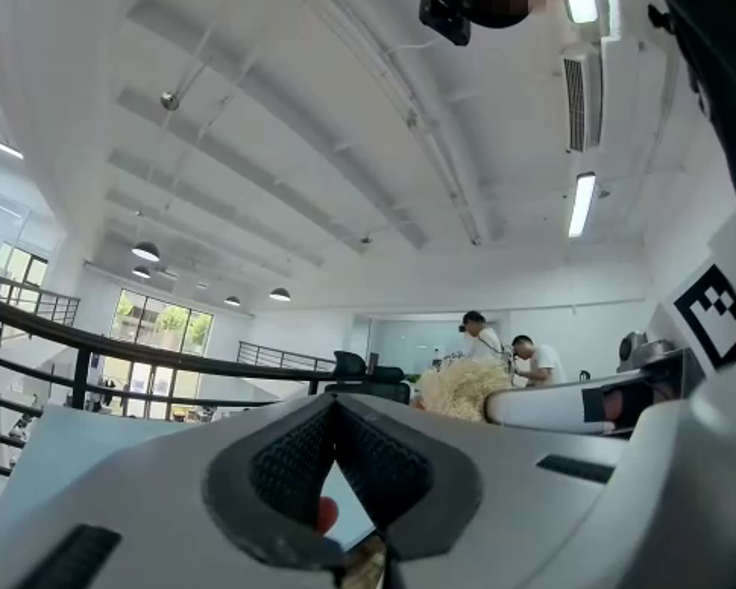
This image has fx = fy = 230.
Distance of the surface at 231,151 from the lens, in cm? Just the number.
267.7

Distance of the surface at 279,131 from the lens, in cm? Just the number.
241.0

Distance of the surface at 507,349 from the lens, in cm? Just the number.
200.4

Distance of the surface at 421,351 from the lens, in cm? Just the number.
524.0

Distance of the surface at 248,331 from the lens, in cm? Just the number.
685.1

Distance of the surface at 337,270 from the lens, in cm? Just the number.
583.8

